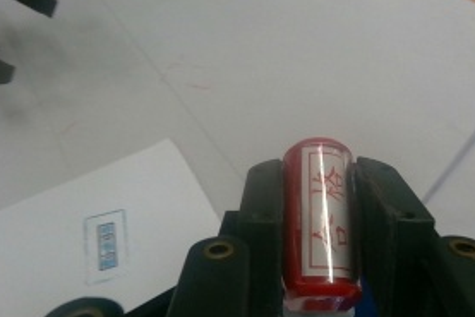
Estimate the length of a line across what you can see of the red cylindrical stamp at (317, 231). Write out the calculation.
Physical span: about 4.6 cm
Endpoints: (312, 139), (323, 312)
Apparent span = sqrt((323 - 312)^2 + (312 - 139)^2) = 173 px
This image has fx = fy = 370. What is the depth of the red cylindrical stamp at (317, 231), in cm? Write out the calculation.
Distance from the camera = focal length * physical span / apparent span = 370 * 4.6 / 173 = 9.8 cm
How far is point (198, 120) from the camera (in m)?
0.277
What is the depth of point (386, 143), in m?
0.262
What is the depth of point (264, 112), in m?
0.282
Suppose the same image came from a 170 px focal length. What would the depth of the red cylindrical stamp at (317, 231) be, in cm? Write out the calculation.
Distance from the camera = focal length * physical span / apparent span = 170 * 4.6 / 173 = 4.5 cm
